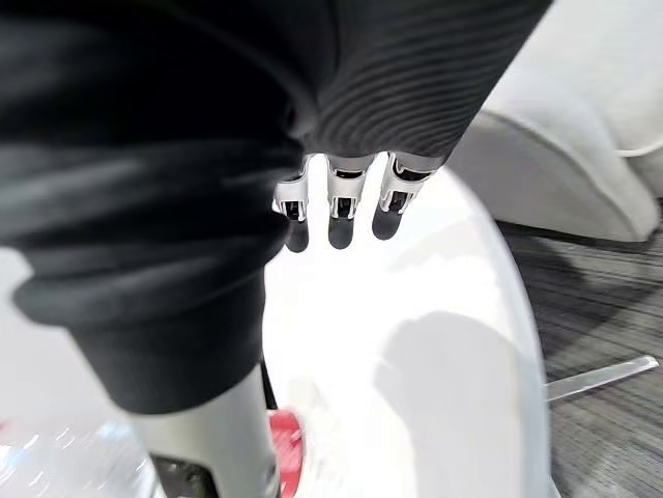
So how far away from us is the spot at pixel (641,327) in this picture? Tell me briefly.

Close to 50 cm.

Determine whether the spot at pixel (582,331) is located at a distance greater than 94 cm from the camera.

No.

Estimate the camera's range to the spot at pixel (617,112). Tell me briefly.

It's roughly 28 cm from the lens.

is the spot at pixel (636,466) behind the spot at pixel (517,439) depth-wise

Yes.

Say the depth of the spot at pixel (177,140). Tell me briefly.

About 4 cm.

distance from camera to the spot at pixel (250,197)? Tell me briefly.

The depth is 5 cm.

